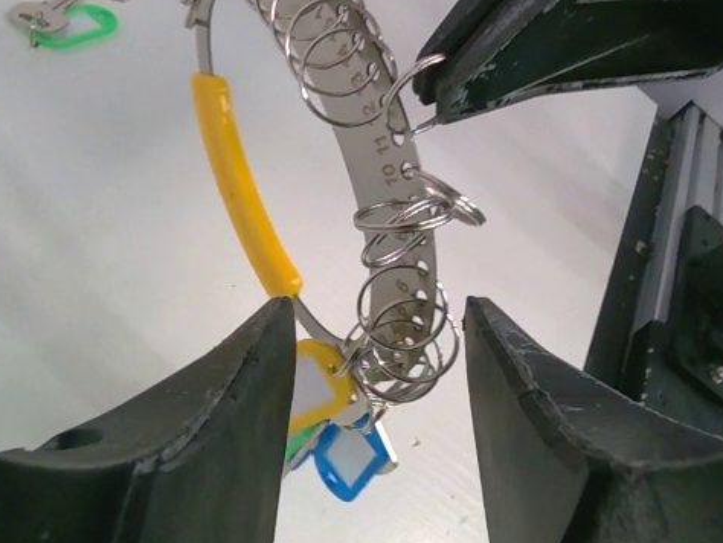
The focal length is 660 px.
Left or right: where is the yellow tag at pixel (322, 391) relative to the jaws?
To reach the yellow tag at pixel (322, 391), the hand has to go left.
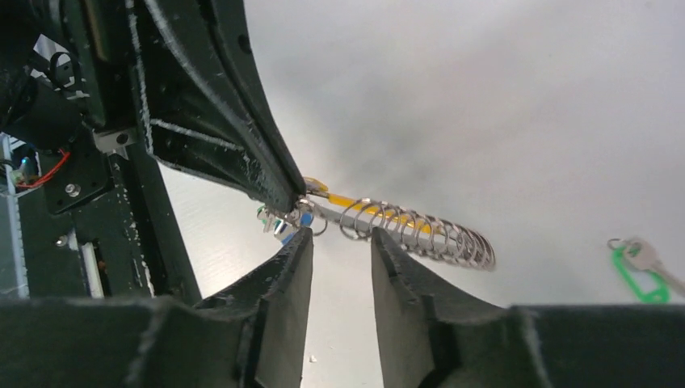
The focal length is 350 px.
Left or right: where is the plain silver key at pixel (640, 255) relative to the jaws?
To reach the plain silver key at pixel (640, 255), the hand has to go right.
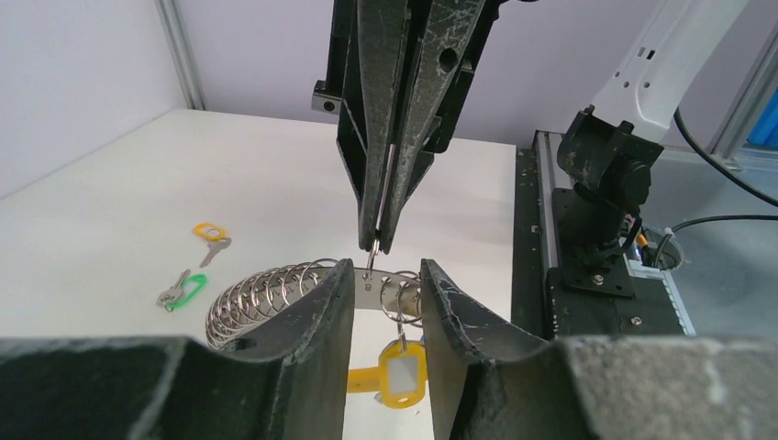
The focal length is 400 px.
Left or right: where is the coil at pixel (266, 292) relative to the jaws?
To reach the coil at pixel (266, 292), the hand has to go left.
